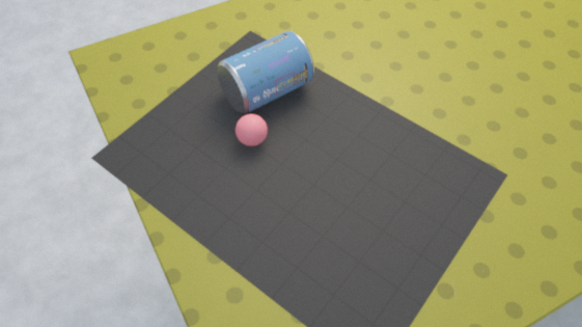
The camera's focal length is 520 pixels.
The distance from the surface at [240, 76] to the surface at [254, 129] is 3 inches.
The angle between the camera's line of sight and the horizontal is 55°.
